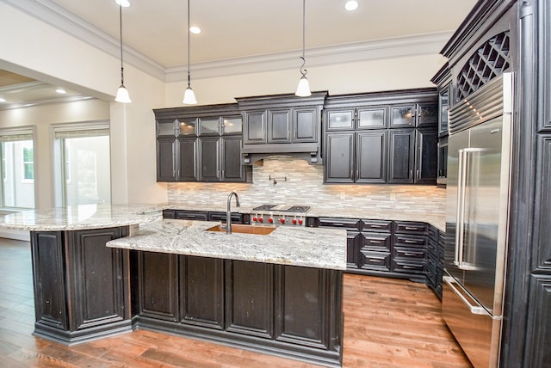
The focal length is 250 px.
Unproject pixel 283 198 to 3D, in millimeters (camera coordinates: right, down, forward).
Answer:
(144, 251, 4453)

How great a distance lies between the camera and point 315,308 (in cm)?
196

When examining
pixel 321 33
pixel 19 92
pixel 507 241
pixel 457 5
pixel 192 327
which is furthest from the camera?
pixel 19 92

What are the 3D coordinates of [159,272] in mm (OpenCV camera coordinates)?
(-1059, 807, 2309)

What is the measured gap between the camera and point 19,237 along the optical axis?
530 cm

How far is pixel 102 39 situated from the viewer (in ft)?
11.5

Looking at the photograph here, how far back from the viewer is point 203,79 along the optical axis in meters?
4.75

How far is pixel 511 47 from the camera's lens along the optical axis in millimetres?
1567

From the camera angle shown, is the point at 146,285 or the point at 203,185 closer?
the point at 146,285

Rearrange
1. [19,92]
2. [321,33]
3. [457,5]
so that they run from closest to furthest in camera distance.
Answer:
1. [457,5]
2. [321,33]
3. [19,92]

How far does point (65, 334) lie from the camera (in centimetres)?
218

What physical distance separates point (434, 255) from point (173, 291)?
3025 mm

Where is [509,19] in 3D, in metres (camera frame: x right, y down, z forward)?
(1.46, -1.03, 1.58)

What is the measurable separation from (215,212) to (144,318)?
2010 mm

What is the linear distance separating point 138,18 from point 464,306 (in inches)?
181

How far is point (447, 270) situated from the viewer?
2342 millimetres

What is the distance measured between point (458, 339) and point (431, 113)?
2720 millimetres

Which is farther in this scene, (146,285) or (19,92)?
(19,92)

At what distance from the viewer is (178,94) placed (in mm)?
4883

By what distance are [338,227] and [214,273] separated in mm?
2091

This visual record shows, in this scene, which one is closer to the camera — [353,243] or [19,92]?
[353,243]

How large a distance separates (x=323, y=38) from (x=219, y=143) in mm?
2302

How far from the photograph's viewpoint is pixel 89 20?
3.23 m
